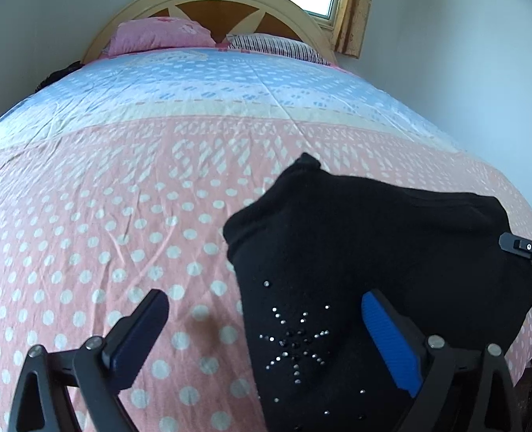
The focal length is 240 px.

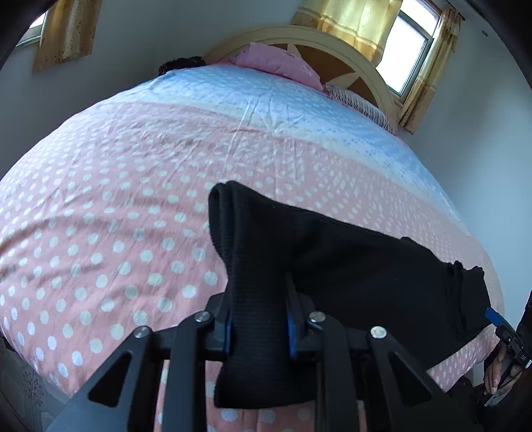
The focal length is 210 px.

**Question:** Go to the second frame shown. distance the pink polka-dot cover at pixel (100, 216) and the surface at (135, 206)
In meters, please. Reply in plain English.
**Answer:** ~0.033 m

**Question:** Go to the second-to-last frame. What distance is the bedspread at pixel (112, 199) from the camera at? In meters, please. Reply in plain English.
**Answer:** The bedspread at pixel (112, 199) sits about 0.172 m away.

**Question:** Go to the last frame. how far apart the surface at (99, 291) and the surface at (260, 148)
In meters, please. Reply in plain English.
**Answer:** Looks like 0.261 m.

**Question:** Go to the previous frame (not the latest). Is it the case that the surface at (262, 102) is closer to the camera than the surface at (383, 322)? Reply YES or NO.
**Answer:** NO

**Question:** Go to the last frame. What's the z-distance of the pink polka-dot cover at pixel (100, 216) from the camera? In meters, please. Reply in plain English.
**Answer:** The depth is 0.127 m.

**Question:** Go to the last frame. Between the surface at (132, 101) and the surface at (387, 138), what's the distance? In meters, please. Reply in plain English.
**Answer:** Close to 1.158 m.

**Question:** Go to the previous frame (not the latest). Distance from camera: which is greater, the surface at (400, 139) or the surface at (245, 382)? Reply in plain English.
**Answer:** Farther: the surface at (400, 139)

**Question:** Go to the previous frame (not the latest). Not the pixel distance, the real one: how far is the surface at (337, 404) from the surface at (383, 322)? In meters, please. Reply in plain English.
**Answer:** Estimated: 0.044 m.

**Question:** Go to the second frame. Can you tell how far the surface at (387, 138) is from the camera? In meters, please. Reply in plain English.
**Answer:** About 0.888 m.

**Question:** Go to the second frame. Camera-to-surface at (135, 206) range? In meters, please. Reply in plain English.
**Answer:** It's 0.145 m away.

